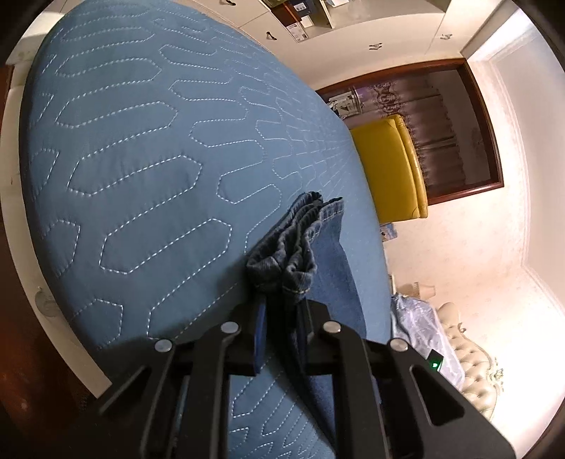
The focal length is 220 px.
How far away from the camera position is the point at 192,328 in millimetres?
88

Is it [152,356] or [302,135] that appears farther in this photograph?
[302,135]

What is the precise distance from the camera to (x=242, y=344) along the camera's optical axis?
0.240 feet

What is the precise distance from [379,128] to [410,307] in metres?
1.428

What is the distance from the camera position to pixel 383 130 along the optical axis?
1.367m

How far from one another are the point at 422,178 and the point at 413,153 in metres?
0.213

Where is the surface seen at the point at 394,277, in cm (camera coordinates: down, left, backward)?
(56.2, -141.5, -242.9)

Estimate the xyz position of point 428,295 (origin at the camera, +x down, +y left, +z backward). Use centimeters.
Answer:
(75.7, -177.5, -212.5)

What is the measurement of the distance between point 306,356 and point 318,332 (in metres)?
0.013

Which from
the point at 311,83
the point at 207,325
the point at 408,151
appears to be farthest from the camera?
the point at 311,83

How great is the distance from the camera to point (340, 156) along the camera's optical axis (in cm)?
54.8

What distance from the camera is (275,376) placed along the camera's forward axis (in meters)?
0.122

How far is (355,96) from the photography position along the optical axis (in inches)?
85.39

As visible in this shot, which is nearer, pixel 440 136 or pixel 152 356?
pixel 152 356

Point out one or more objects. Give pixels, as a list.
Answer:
- quilt (141, 159)
- cream tufted headboard (469, 357)
- pants (292, 254)

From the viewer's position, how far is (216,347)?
6.6 cm

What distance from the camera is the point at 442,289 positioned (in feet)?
7.038

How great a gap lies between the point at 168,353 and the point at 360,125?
1.794m
